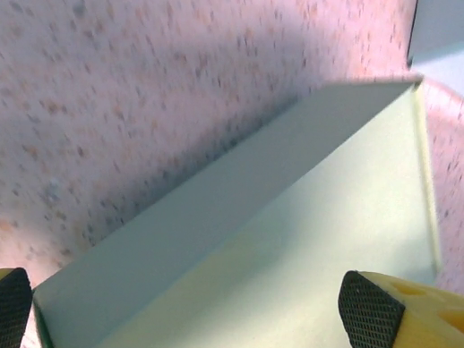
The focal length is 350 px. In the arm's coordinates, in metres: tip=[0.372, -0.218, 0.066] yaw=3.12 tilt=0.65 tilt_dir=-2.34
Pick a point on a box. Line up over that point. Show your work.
Box: at (219, 282)
Spot straight below the gripper: (178, 283)
Gap right in the image: about 0.014 m
Gap up in the image: about -0.003 m
Image right, in the arm's axes = (cos(yaw), sin(yaw)) = (cos(3.12), sin(3.12)) = (-1.000, 0.022)
Image up, in the arm's axes = (-sin(yaw), cos(yaw)) = (-0.022, -1.000)
Move = gap right * image right + gap up * image up = 0.014 * (-1.000, 0.022) + (-0.003) * (-0.022, -1.000) = (-0.014, 0.003) m
Target = tip + move = (0.372, -0.218) + (-0.014, 0.003) = (0.358, -0.215) m
Distance to move = sqrt((-0.014)^2 + 0.003^2) = 0.014 m
Lined up before the move (within 0.02 m)? 0.014 < 0.02, so yes
